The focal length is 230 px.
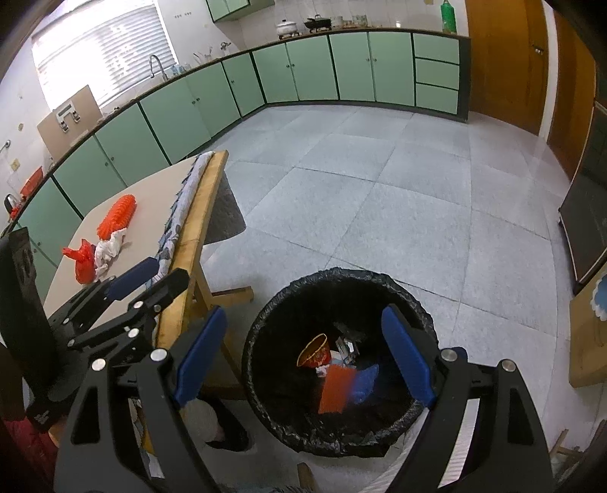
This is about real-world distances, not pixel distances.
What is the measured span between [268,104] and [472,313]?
2737mm

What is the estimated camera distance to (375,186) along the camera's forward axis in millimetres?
1047

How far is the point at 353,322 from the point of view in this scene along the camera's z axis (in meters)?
0.493

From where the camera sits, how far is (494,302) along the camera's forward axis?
577 mm

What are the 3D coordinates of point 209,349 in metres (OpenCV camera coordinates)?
(-0.042, 0.045, 0.089)

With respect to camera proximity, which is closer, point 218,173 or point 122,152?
point 218,173

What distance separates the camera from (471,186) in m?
0.930

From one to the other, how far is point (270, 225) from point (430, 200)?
0.731 metres

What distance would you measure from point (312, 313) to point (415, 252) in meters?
0.504

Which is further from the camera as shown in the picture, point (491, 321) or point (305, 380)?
point (491, 321)

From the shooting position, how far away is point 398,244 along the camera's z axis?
0.816 m

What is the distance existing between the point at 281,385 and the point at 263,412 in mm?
118

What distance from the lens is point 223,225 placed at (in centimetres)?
65.6

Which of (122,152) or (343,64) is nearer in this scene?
(122,152)

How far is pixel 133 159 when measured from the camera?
1.372 metres

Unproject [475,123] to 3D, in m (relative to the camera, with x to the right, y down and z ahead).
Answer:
(1.482, -1.076, 1.385)

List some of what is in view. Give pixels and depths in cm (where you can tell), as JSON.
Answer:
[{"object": "black-lined trash bin", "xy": [266, 334], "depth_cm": 41.6}, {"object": "blue wrapper", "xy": [366, 383], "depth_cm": 47.7}, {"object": "red-gold wrapper", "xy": [315, 353], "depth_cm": 49.5}, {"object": "orange foam net", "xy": [334, 389]}, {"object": "tiled floor", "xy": [379, 197], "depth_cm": 99.3}]

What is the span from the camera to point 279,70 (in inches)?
74.07
